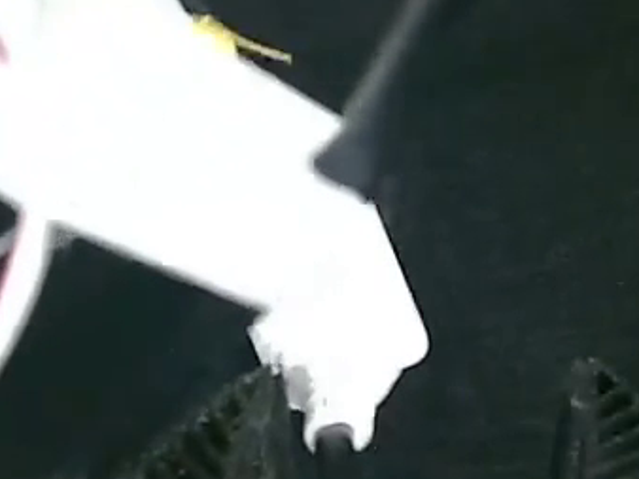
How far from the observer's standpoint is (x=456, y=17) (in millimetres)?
165

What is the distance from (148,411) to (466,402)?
68 mm

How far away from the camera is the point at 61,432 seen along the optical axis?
7.06 inches

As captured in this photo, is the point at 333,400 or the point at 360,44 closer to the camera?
the point at 333,400

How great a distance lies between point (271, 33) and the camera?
0.536 feet

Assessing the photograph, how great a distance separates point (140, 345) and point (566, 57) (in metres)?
0.10

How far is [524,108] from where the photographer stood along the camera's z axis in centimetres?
17.0

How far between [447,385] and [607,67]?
0.240 ft

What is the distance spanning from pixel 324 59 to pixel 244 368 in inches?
2.53

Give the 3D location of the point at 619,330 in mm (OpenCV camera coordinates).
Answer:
(65, 20, 184)

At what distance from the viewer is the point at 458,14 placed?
0.541ft

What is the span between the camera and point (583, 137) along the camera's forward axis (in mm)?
173

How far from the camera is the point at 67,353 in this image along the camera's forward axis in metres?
0.17

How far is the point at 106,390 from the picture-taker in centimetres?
17.8

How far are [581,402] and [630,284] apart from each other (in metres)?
0.07

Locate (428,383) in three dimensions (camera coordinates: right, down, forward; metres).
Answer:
(0.023, 0.031, 0.183)

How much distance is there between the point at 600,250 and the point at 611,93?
0.107ft

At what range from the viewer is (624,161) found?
17.5 cm

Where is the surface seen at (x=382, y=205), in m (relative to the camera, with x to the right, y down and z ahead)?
(0.013, -0.007, 0.173)

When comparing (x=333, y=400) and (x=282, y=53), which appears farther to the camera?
(x=282, y=53)
